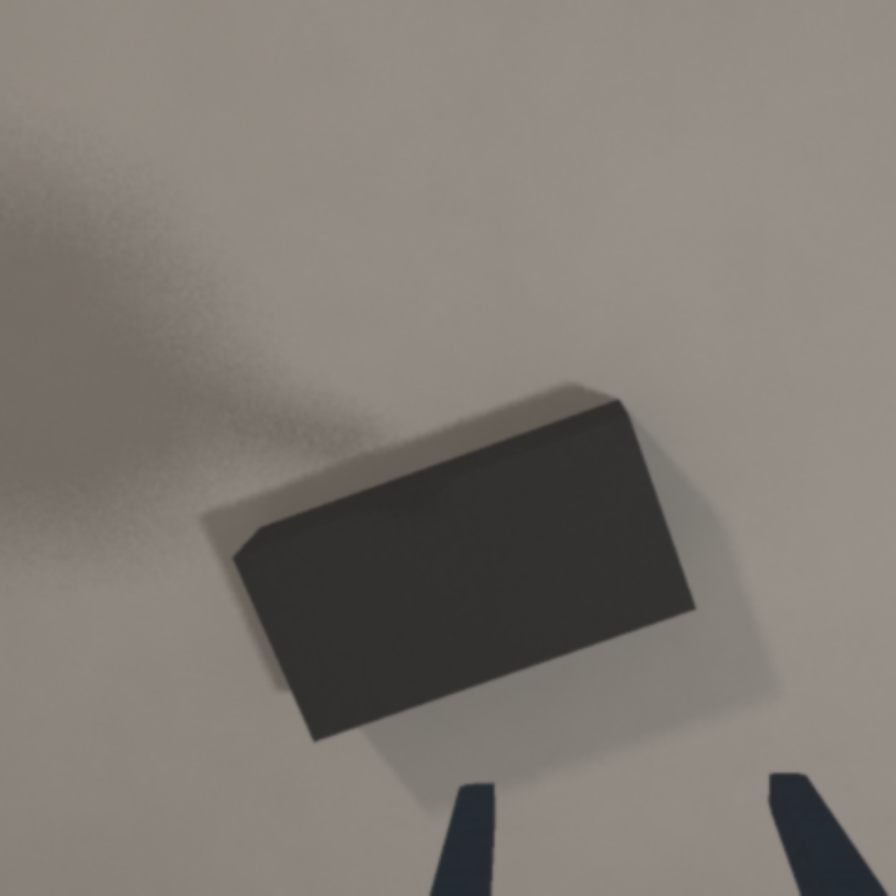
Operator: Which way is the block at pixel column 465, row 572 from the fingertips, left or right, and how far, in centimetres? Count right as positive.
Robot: -2.9
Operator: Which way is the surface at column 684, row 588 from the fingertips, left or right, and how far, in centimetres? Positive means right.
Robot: +2.2
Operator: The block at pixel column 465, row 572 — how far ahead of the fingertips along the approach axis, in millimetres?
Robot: 107
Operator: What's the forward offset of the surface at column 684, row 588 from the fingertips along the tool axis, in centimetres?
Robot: 10.7
